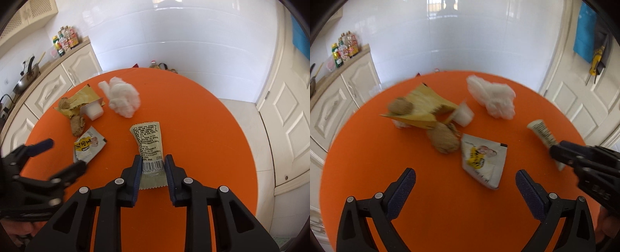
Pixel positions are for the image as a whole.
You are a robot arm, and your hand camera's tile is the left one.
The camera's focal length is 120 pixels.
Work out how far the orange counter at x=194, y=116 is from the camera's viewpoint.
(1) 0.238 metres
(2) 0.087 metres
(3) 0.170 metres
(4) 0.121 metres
(3)

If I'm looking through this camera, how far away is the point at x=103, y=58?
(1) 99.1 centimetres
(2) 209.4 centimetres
(1)

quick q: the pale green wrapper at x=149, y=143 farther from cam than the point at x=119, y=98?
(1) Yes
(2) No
(2)

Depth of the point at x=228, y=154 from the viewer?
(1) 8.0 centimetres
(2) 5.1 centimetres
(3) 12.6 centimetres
(3)

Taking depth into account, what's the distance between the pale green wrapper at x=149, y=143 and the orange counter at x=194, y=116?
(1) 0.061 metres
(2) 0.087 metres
(2)

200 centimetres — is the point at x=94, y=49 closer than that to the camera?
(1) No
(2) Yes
(2)

